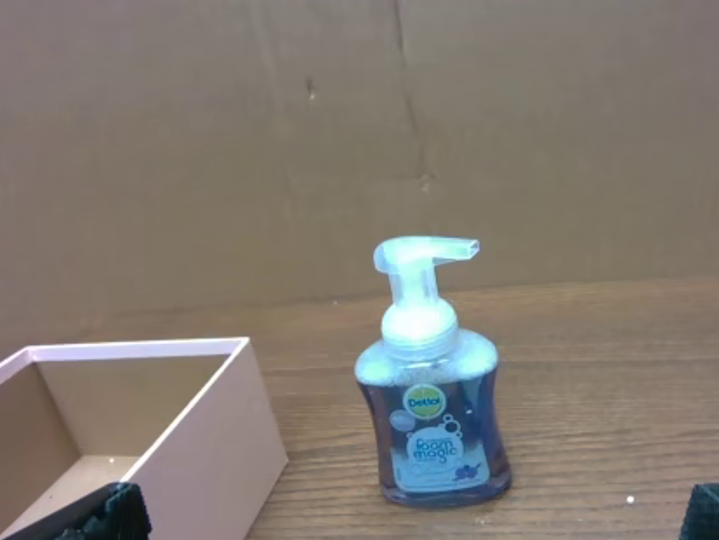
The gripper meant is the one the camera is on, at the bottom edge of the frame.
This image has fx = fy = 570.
What's the sideways correction so the jaws line up with the bottle? (in millimetres)
Right 9mm.

At what distance from the camera does the bottle appear? (in millimetres)
~315mm.

